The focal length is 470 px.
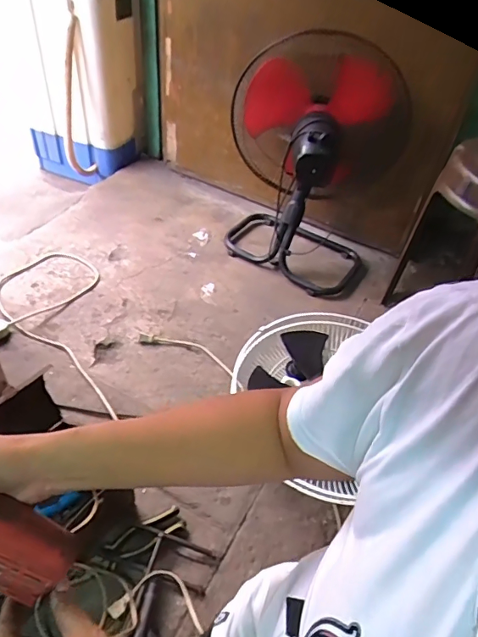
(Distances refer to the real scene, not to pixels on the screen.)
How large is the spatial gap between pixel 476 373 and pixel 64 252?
49.77 inches

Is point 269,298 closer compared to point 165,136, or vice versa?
point 269,298

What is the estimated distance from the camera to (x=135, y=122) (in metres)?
1.617

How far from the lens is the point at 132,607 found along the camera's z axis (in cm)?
68.8

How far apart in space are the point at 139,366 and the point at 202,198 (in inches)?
28.34

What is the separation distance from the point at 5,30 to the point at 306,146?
1.025 m

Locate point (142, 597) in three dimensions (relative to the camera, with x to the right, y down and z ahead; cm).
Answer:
(-14.1, 41.0, 69.7)

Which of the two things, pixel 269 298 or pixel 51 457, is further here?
pixel 269 298

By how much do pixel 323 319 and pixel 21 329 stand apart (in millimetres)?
702

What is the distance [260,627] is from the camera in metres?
0.433

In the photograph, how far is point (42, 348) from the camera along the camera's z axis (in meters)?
1.071

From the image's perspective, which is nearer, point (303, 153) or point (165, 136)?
point (303, 153)

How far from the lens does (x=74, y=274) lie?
4.183ft

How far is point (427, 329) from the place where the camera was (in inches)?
9.43

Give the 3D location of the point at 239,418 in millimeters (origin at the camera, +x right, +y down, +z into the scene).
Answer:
(0, 89, 424)

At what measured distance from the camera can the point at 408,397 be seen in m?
0.241

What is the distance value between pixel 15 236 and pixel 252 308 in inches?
28.34

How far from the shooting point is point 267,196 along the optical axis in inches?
60.27

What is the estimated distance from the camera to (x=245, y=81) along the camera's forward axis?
1114 millimetres

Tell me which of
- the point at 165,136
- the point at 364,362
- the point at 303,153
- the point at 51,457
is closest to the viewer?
the point at 364,362

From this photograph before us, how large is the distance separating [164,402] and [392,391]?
2.632 feet

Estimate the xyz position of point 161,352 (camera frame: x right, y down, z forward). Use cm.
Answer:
(-18.1, 8.0, 110.6)

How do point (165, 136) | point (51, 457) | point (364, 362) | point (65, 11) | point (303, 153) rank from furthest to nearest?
point (165, 136) > point (65, 11) > point (303, 153) > point (51, 457) > point (364, 362)
